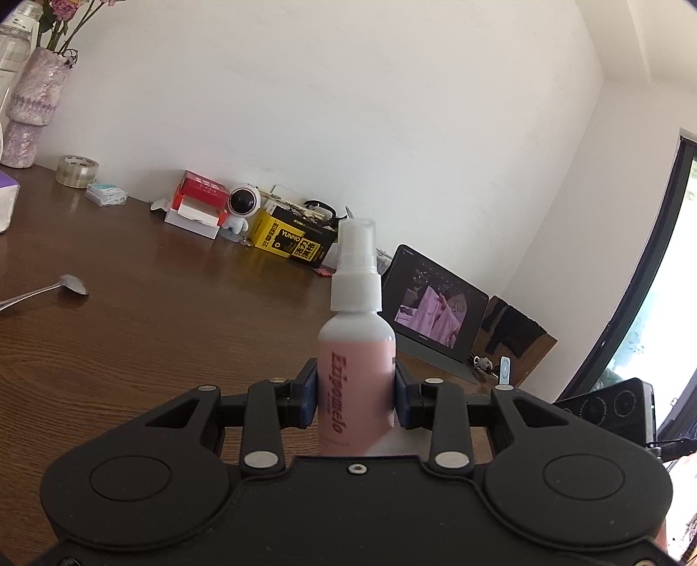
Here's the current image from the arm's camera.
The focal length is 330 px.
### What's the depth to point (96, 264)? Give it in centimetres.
30.9

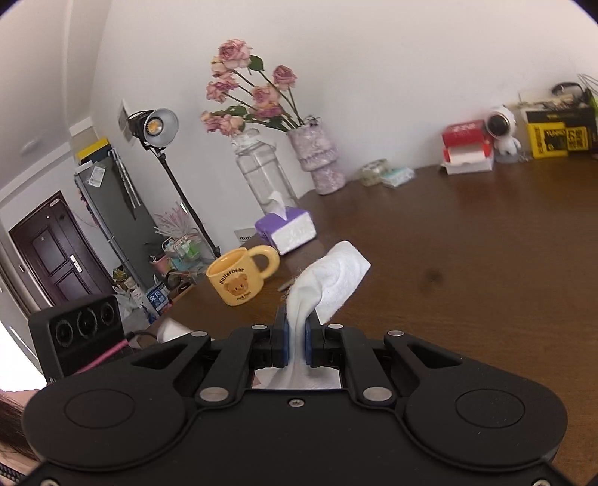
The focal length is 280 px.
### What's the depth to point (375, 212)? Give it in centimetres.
59.9

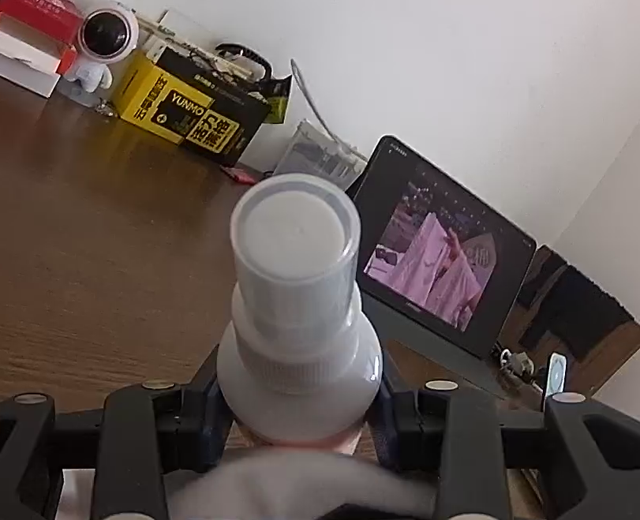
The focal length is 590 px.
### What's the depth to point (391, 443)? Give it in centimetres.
10.2

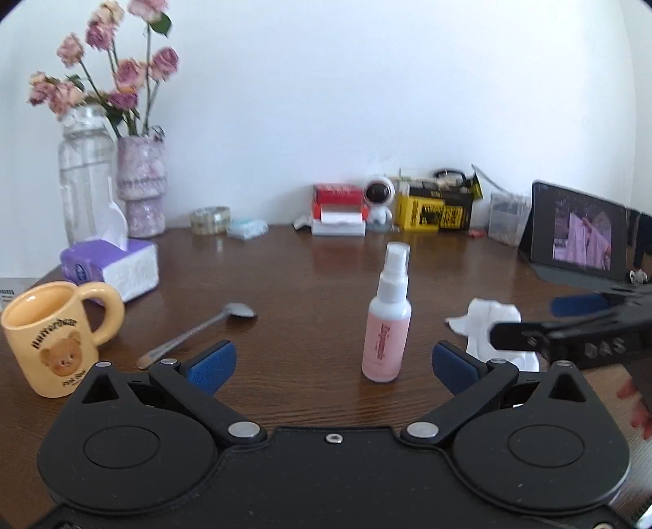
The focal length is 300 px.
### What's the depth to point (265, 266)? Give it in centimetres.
48.1

